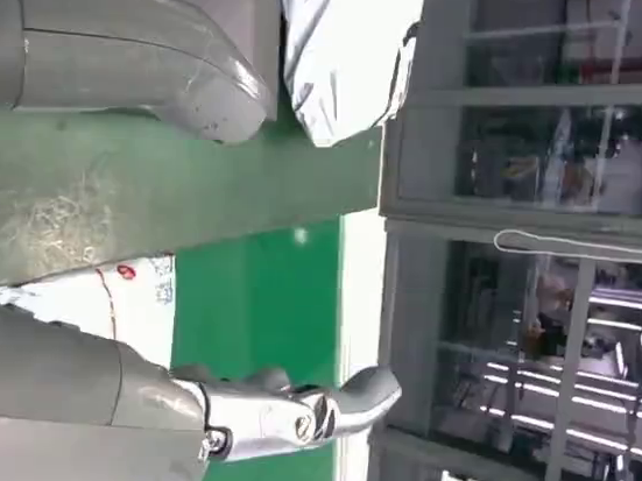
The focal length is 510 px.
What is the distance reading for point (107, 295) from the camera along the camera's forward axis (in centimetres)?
39.3

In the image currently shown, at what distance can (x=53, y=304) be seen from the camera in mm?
350

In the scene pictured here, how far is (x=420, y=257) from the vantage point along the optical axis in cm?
266.2

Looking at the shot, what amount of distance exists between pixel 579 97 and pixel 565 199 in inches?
17.71

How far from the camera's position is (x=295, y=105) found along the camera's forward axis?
21.53 inches

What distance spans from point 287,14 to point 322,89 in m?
0.081

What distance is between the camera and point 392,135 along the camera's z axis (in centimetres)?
253.3

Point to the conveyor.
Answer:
(262, 311)

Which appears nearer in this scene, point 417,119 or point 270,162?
point 270,162

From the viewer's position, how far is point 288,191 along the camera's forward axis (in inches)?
23.74

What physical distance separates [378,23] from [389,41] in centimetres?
4.7

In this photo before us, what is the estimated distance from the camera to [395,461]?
2473 millimetres

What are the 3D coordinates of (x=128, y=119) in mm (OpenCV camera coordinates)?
(-151, -95, 383)

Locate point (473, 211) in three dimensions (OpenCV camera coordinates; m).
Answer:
(0.707, -0.135, 2.455)

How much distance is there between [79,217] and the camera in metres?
0.350

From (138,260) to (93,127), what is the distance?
12.0 cm

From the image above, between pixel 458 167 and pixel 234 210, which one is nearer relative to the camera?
pixel 234 210

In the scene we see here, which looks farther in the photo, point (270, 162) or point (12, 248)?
point (270, 162)
